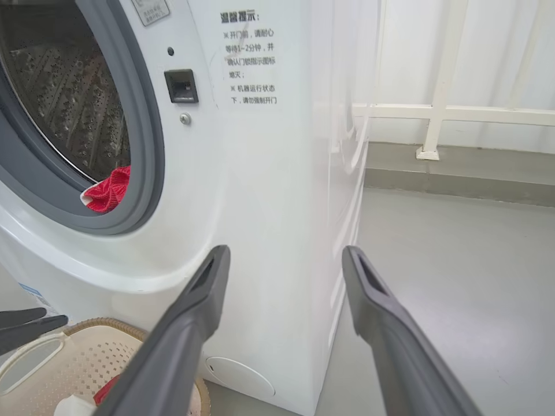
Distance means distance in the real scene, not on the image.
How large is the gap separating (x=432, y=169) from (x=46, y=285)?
3.085 ft

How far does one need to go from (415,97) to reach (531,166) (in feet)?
1.246

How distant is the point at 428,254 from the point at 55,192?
2.361 feet

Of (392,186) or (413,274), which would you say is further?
(392,186)

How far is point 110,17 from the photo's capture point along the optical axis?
0.592 ft

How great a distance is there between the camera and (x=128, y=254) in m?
0.344

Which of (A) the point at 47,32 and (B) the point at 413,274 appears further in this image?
(B) the point at 413,274

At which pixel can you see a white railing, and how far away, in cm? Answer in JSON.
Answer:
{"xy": [485, 113], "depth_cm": 74.8}

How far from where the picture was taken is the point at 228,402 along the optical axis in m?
0.425

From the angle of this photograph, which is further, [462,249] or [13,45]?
[462,249]

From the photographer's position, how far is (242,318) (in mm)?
294

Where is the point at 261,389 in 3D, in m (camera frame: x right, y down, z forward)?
(-0.021, 0.242, 0.376)

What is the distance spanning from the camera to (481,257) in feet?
2.088

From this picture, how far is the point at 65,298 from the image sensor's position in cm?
46.3

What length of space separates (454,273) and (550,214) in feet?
1.214

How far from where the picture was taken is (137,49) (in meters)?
0.189

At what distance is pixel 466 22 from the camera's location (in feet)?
2.323

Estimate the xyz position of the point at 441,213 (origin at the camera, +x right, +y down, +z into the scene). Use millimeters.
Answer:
(447, 15, 768)
